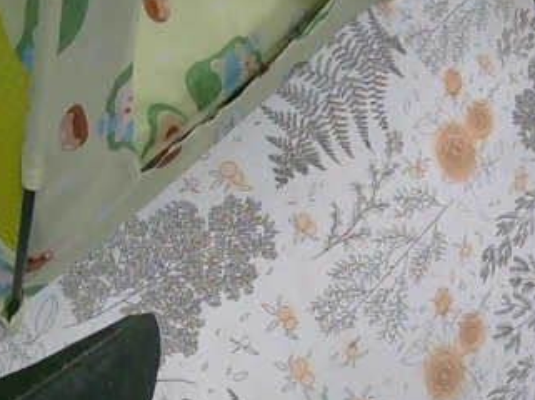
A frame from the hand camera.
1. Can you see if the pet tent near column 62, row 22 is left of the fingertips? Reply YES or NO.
YES
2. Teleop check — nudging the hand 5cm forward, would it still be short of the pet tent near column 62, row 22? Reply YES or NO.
YES
